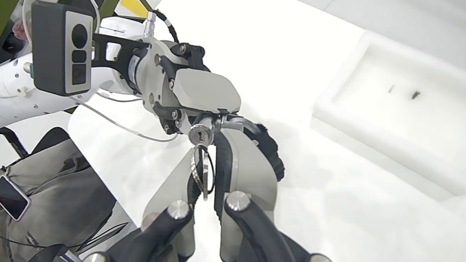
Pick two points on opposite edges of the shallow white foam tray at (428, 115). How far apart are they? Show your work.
True size ≈ 18.6 cm
Edge pixels: (386, 167), (440, 61)
Size in pixels = √((440 - 386)² + (167 - 61)²) = 119 px
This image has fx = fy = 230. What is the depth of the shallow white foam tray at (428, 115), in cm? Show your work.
Depth = focal length · true size / size in pixels = 230 · 18.6 / 119 = 35.9 cm
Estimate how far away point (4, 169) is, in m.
0.705
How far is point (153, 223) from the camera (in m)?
0.084
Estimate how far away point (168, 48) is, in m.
0.218
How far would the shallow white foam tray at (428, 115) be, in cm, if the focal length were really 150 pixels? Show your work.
Depth = focal length · true size / size in pixels = 150 · 18.6 / 119 = 23.4 cm
